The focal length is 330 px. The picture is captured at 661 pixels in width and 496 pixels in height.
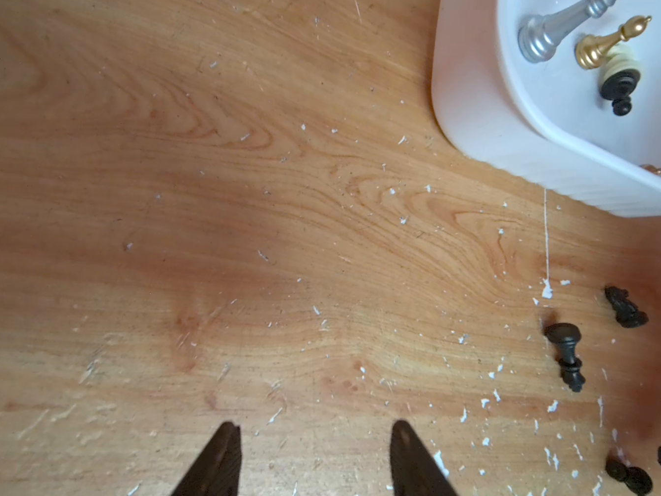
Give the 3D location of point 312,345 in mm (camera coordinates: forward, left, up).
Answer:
(177, 10, -48)

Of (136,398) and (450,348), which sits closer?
(136,398)

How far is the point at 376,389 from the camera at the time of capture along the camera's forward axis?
0.19 meters

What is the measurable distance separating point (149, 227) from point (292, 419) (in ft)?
0.37

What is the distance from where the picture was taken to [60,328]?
0.440 feet

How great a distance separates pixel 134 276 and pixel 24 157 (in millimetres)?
64

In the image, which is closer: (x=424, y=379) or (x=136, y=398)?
(x=136, y=398)

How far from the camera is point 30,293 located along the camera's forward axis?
0.430ft

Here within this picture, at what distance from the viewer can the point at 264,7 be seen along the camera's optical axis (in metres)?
0.18

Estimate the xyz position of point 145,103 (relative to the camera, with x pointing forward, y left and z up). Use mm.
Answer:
(154, 88, 65)

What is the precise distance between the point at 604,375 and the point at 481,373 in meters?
0.12

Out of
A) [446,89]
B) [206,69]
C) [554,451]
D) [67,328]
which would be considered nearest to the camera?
[67,328]

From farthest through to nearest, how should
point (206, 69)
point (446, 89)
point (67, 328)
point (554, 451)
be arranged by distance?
point (554, 451), point (446, 89), point (206, 69), point (67, 328)

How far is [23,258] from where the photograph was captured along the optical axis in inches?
5.16

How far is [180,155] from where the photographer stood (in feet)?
0.52

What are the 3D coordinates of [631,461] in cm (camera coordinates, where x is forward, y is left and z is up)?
(27.0, -23.2, -15.5)

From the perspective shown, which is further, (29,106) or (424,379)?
(424,379)

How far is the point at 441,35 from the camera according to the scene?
0.683 ft

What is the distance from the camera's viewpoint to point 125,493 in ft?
0.46

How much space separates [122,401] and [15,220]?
84 millimetres

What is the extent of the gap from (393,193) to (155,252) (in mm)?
135

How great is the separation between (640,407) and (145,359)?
0.36 m

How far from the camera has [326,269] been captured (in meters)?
0.18
